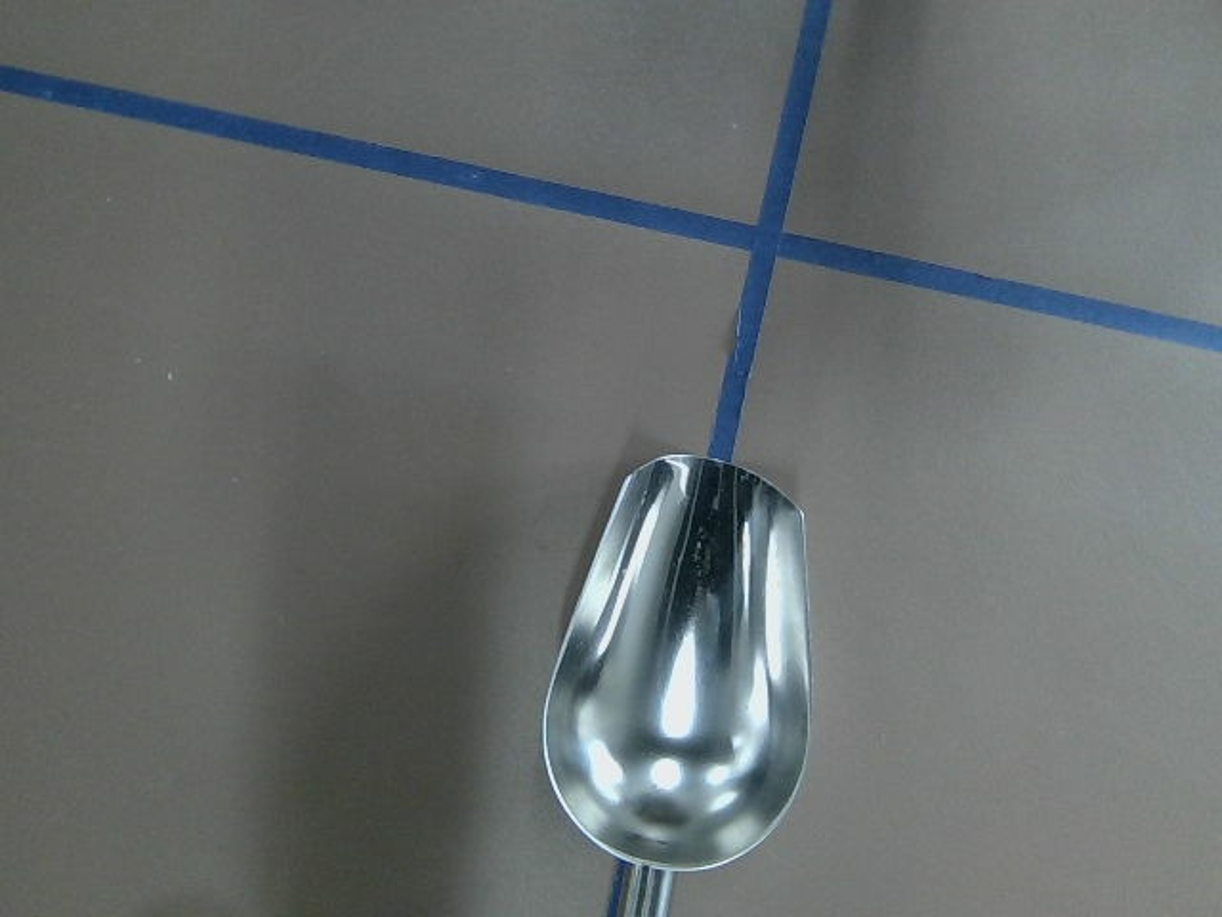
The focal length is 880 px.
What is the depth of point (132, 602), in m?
0.351
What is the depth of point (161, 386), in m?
0.349
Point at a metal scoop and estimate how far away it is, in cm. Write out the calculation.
Location: (678, 671)
Edge pixels: (648, 865), (729, 462)
Apparent size = √((729 − 648)² + (865 − 462)²) = 411 px
Physical size ≈ 15.1 cm
Distance = focal length × physical size ÷ apparent size = 880 × 15.1 ÷ 411 = 32.3 cm
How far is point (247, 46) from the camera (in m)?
0.345
